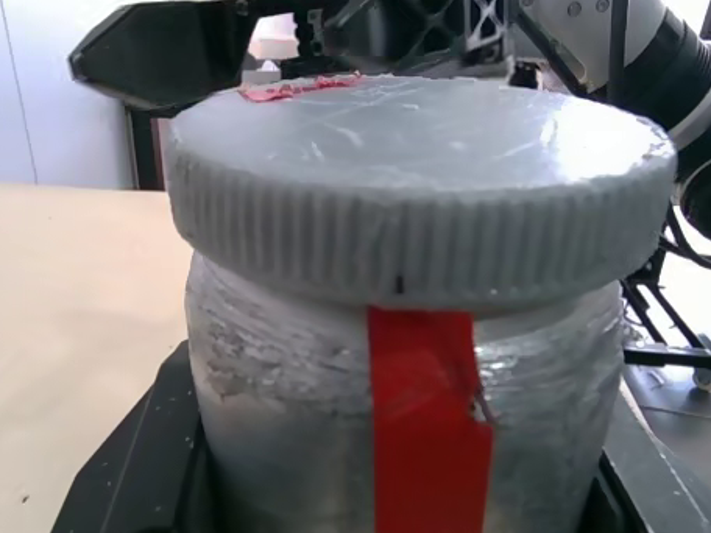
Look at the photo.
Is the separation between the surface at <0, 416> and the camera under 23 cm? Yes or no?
no
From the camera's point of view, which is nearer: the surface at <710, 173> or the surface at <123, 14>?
the surface at <123, 14>
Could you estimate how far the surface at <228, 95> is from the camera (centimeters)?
7.1 cm
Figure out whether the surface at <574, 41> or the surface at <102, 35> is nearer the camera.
the surface at <102, 35>
